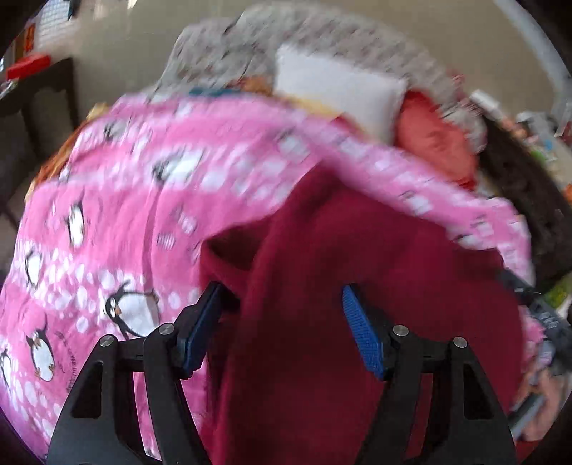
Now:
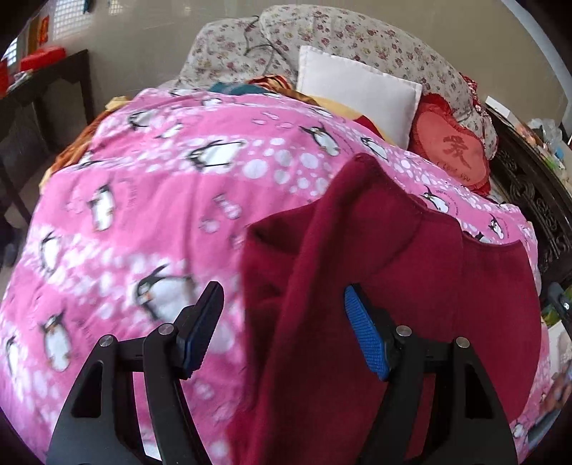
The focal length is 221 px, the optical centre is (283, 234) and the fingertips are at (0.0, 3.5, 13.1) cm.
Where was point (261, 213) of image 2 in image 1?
[217, 225]
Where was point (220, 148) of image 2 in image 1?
[182, 161]
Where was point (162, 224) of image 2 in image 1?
[125, 240]
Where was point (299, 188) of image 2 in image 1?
[256, 198]
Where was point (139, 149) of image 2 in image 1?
[112, 162]
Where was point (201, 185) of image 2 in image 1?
[160, 199]
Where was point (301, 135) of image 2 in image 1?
[265, 142]
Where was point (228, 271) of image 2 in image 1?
[186, 286]
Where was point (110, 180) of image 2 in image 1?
[82, 197]
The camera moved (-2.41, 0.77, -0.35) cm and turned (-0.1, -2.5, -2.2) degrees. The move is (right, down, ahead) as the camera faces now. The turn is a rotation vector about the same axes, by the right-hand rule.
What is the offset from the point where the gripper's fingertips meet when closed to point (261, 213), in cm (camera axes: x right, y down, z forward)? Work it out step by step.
Match in image 1: (217, 225)
Lens distortion: too large to triangulate
Depth by eye: about 15.4 cm
Right of the camera = (x - centre x) * depth / focal length = (261 - 283) * 15.4 / 221 = -1.5 cm
Down from the camera = (y - centre y) * depth / focal length = (213 - 234) * 15.4 / 221 = -1.5 cm
Offset = (right, down, depth) - fingertips = (-1.5, -1.5, 15.4) - (0.0, 3.5, 13.1) = (-1.5, -5.0, 2.3) cm
Between the fingers? no
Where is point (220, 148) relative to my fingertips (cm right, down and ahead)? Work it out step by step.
Match in image 1: (182, 161)
Lens distortion: too large to triangulate
Depth by eye: about 18.7 cm
Right of the camera: about -5.8 cm
Down from the camera: about -7.9 cm
Offset = (right, down, depth) - fingertips = (-5.8, -7.9, 18.7) - (0.0, 3.5, 13.1) = (-5.8, -11.4, 5.6) cm
Between the fingers? no
